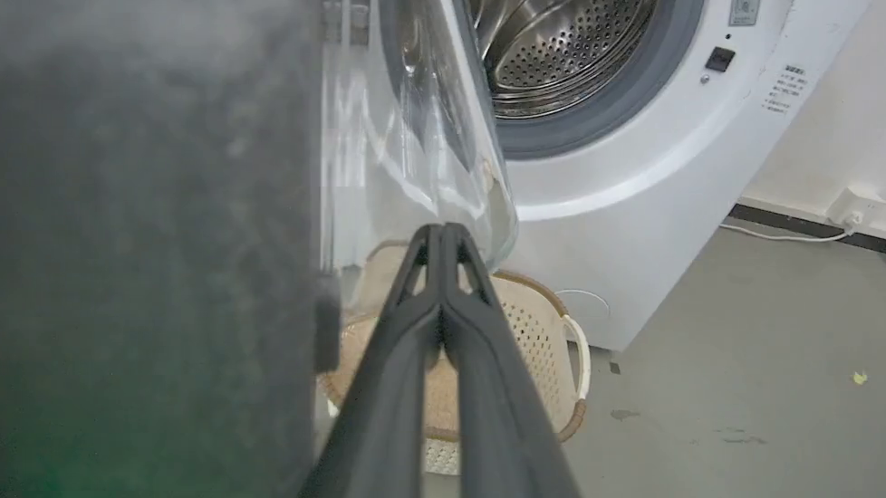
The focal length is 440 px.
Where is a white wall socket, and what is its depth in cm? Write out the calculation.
Pixel: (857, 201)
Endpoints: (841, 225), (871, 189)
Apparent span = √((871 − 841)² + (225 − 189)²) = 47 px
Real span ≈ 11.6 cm
Distance = focal length × real span / apparent span = 440 × 11.6 / 47 = 108.6 cm
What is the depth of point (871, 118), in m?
0.956
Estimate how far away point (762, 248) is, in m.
1.068
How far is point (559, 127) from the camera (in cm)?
51.5
